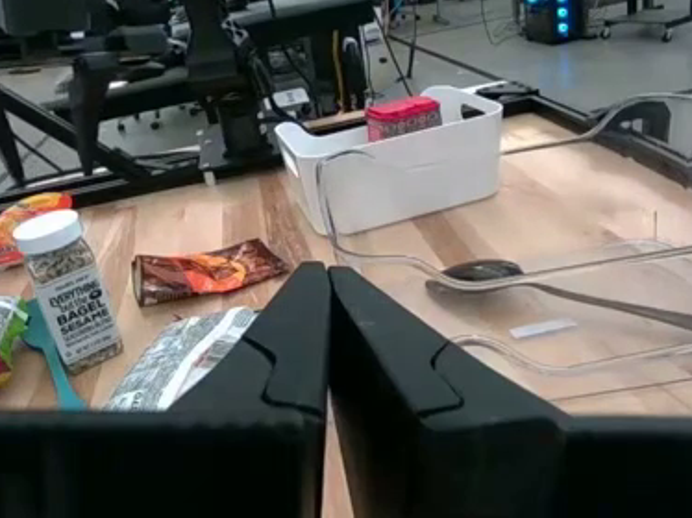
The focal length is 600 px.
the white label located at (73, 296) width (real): 4.2 centimeters
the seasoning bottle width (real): 4.3 centimeters
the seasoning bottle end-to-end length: 11.4 centimeters
